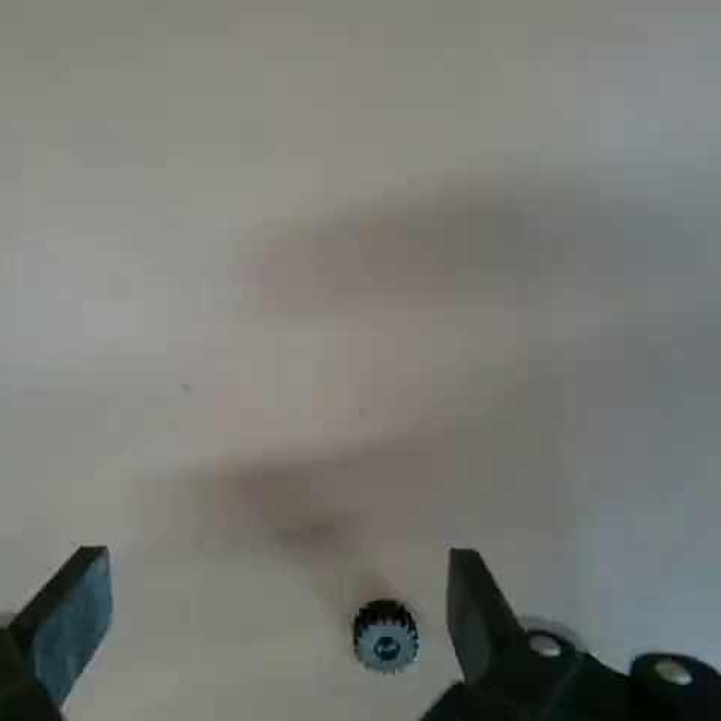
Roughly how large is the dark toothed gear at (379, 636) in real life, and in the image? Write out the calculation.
True size: about 2.0 cm
Edge pixels: (353, 636), (416, 636)
Size in pixels = 416 - 353 = 63 px
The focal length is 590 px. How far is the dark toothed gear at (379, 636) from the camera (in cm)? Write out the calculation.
Distance = focal length * true size / size in pixels = 590 * 2.0 / 63 = 18.7 cm
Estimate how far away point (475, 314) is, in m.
0.18
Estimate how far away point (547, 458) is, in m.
0.19
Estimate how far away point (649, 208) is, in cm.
17.4
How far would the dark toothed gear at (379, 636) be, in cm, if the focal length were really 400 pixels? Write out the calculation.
Distance = focal length * true size / size in pixels = 400 * 2.0 / 63 = 12.7 cm
